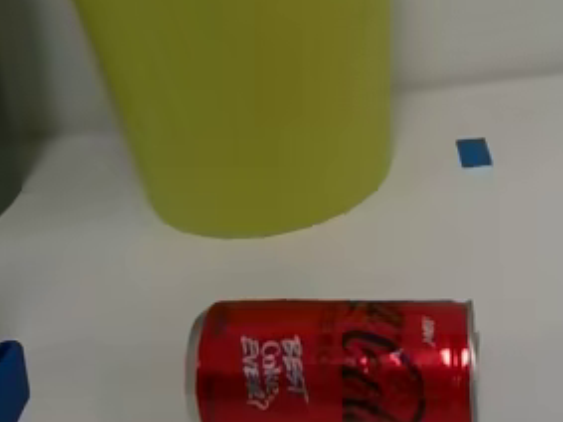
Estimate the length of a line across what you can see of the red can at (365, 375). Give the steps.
Real size ~ 10.3 cm
Endpoints: (187, 375), (476, 375)
Size in pixels = 476 - 187 = 289 px
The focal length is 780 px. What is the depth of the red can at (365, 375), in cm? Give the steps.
Depth = focal length * real size / size in pixels = 780 * 10.3 / 289 = 27.8 cm
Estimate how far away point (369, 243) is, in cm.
41.6
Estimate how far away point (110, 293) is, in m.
0.41
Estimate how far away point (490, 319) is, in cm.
35.1
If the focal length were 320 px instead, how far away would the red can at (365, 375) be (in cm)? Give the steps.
Depth = focal length * real size / size in pixels = 320 * 10.3 / 289 = 11.4 cm
